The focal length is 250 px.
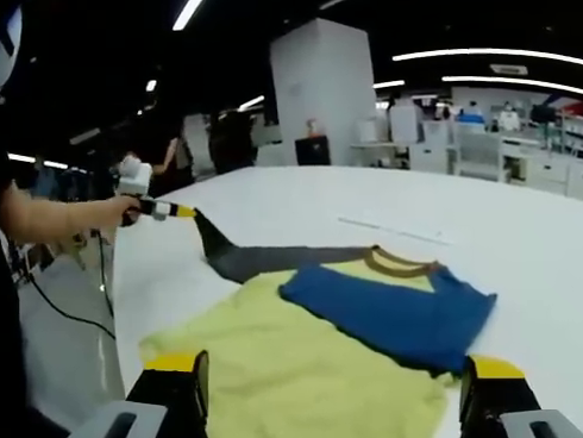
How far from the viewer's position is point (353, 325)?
281 mm

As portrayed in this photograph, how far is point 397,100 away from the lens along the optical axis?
7.616ft

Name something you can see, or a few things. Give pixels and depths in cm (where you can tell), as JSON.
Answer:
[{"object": "yellow shirt", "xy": [302, 396], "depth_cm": 20.5}, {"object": "dark grey sleeve", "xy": [268, 256], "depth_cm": 51.1}, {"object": "white pillar", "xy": [323, 88], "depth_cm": 269.0}, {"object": "thin pale strip", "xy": [393, 230], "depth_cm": 52.4}, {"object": "white table", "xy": [553, 279]}, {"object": "brown collar", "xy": [393, 261], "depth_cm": 40.1}]

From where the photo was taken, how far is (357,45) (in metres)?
2.84

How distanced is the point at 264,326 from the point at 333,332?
9.3 cm

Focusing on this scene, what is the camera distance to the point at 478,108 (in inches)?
178.28

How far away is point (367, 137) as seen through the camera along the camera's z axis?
2608 mm

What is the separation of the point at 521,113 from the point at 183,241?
684.2cm

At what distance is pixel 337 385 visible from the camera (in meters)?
0.21

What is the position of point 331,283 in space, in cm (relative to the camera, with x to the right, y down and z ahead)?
(5.9, 9.8, 37.0)

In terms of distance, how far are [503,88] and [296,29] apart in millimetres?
5125

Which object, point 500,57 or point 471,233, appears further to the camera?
point 500,57

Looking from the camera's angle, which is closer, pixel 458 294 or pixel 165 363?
pixel 165 363

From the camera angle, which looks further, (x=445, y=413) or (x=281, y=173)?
(x=281, y=173)

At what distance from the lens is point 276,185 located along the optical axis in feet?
3.86

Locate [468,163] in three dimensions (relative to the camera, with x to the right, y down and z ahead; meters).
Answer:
(1.554, -0.536, 1.829)

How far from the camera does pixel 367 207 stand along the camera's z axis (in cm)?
68.5

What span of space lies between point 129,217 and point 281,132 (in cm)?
326.0
